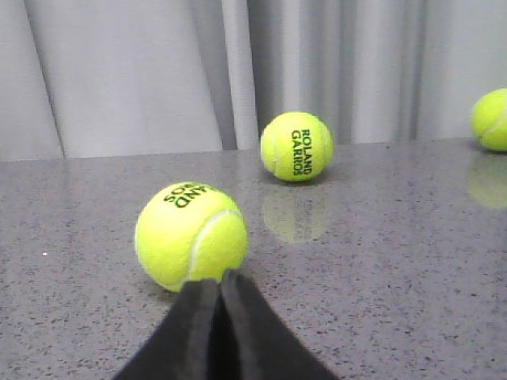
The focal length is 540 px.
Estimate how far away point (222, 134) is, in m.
0.665
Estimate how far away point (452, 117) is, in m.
0.652
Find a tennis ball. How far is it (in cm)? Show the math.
Location: (190, 229)
Endpoints: (135, 247), (243, 219)
Apparent span = √((243 − 135)² + (247 − 219)²) = 112 px
Real span ≈ 6.6 cm
Depth = focal length × real span ÷ apparent span = 540 × 6.6 ÷ 112 = 31.8 cm
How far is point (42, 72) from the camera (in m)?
0.639
